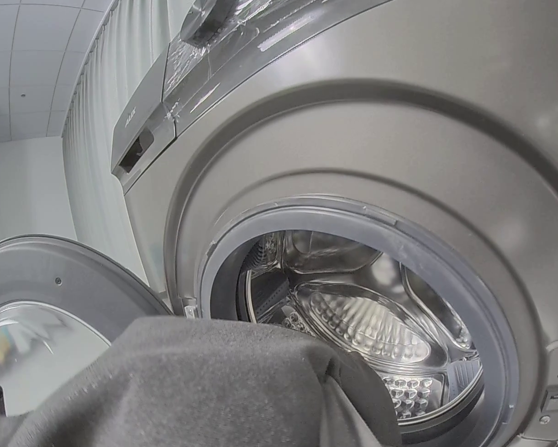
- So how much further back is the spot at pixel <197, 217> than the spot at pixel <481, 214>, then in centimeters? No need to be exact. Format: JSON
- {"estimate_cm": 15}
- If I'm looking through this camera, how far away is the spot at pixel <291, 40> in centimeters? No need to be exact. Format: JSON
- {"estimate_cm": 13}
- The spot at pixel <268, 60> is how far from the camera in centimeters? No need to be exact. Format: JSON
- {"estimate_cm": 15}
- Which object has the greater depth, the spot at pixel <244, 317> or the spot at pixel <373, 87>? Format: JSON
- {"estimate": "spot at pixel <244, 317>"}
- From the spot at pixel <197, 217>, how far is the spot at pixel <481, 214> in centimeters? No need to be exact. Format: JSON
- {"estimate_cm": 25}
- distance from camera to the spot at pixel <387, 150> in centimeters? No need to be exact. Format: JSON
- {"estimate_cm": 12}
